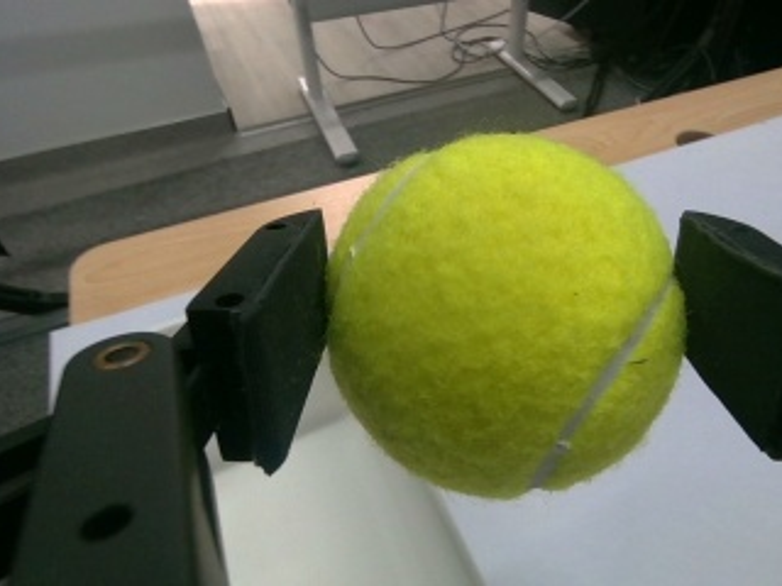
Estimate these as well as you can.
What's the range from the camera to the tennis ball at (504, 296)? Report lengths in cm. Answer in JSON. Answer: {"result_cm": 8.6}
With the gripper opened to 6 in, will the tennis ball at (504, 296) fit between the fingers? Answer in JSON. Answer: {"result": true}
